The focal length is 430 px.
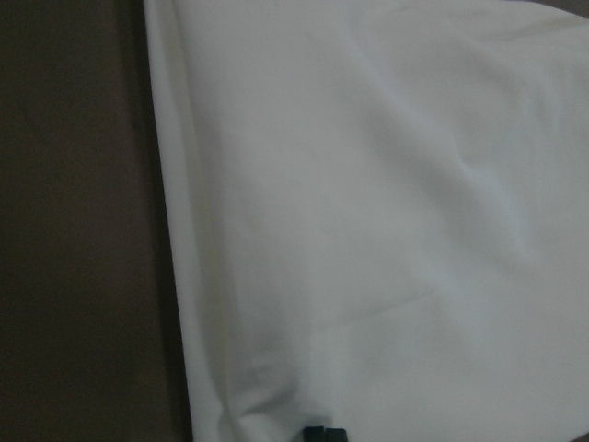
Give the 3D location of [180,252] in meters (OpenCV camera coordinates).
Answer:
(-0.043, 0.011, 0.160)

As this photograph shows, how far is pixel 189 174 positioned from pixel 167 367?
0.072 meters

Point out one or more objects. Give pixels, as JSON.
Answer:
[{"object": "cloth", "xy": [386, 212]}]

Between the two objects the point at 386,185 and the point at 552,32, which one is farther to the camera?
the point at 552,32

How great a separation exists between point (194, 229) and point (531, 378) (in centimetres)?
19.4

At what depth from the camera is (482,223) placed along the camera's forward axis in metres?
0.227

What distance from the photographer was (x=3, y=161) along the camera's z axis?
137 millimetres

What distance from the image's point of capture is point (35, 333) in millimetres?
138

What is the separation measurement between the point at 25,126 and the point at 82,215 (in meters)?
0.034

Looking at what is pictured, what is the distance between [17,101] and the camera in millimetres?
140

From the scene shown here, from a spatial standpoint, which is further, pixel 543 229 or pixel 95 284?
pixel 543 229

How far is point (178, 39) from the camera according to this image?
0.553ft

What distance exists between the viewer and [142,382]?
151mm

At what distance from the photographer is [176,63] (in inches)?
6.59

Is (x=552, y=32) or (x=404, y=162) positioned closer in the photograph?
(x=404, y=162)

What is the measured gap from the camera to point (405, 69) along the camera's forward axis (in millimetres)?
220

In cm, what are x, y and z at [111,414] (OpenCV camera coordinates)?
(-6.2, 6.5, 14.5)

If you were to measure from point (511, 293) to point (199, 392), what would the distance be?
0.569 ft
